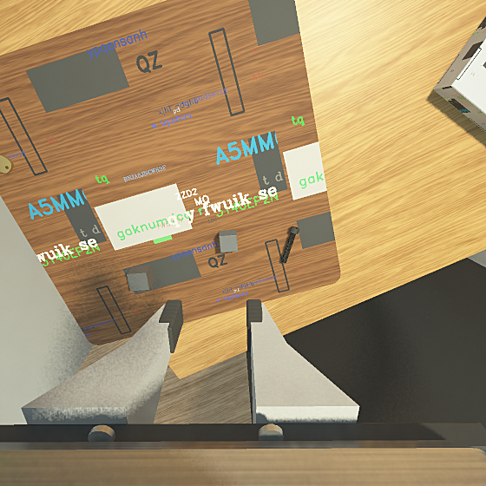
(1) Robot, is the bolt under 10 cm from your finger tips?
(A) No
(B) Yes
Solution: A
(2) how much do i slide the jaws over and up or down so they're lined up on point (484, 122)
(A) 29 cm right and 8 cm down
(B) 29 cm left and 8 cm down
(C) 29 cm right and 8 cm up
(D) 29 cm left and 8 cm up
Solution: C
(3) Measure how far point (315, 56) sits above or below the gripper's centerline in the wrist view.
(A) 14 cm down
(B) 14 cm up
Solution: B
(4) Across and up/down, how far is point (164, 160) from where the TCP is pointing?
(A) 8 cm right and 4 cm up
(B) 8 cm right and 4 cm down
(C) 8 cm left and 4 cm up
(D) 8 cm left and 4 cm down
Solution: C
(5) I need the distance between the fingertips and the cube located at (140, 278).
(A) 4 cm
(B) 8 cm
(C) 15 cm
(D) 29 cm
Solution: D
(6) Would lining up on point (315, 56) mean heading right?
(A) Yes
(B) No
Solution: A
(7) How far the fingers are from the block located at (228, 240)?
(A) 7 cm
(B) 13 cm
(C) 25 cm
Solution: C
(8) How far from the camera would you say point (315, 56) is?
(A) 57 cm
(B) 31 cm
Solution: B
